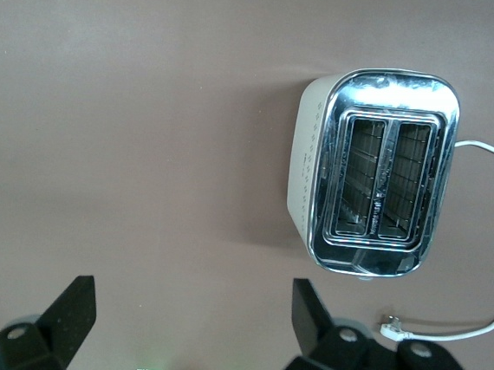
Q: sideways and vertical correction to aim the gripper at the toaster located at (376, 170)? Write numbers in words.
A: Twenty centimetres to the right, three centimetres up
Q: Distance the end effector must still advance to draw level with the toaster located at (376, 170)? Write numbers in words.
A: Twenty-three centimetres
